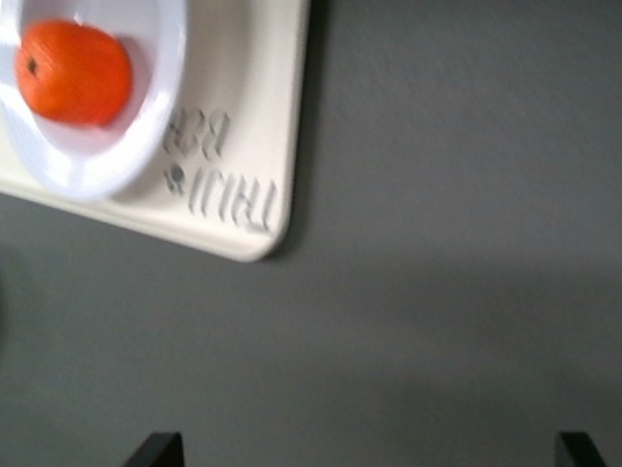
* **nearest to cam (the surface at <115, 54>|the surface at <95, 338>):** The surface at <115, 54>.
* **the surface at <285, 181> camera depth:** 0.369 metres.
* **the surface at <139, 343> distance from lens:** 0.480 metres.
